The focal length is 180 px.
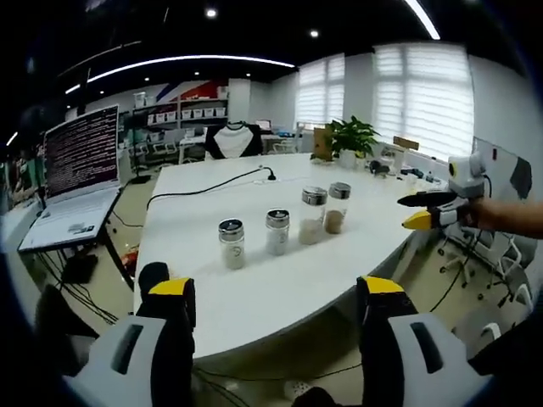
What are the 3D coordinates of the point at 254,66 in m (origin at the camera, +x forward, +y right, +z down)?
(3.978, -0.643, -3.855)

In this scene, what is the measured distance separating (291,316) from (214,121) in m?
5.150

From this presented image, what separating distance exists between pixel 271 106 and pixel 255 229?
18.110 ft

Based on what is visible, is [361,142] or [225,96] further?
[225,96]

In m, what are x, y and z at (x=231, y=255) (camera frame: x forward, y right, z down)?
(0.302, -0.083, 0.095)

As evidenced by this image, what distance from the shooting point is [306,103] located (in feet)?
12.144

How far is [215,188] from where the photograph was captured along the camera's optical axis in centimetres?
69.9

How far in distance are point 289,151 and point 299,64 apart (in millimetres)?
2697

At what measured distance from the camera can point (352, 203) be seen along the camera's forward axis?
0.630 meters

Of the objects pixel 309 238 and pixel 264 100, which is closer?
pixel 309 238

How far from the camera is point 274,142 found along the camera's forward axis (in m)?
3.238

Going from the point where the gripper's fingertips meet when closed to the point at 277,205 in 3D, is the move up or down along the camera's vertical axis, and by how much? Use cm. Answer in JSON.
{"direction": "up", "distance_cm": 4.0}

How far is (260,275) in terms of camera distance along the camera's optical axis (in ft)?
1.025

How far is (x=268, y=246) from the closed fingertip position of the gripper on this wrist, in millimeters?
247

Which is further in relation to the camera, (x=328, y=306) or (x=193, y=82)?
(x=193, y=82)

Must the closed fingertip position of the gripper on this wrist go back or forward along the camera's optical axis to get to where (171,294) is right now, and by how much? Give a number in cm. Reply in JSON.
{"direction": "back", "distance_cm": 4.6}

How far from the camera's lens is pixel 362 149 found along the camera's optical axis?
1.088m

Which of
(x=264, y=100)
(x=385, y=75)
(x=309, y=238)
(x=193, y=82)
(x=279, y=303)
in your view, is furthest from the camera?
(x=264, y=100)

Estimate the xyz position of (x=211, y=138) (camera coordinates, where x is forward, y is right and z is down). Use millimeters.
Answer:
(1317, -534, -516)

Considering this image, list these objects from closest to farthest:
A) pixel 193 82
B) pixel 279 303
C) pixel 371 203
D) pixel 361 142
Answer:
pixel 279 303 < pixel 371 203 < pixel 361 142 < pixel 193 82

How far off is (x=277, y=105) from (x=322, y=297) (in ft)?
17.617

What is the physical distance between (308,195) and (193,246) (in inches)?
11.03

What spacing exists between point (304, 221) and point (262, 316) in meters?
0.219

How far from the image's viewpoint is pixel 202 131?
169.88 inches

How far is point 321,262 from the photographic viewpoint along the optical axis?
0.347 metres

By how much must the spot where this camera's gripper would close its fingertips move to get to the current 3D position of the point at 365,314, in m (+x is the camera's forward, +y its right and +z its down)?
(-0.052, 0.048, 0.008)

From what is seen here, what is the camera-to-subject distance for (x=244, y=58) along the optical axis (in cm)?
299.6
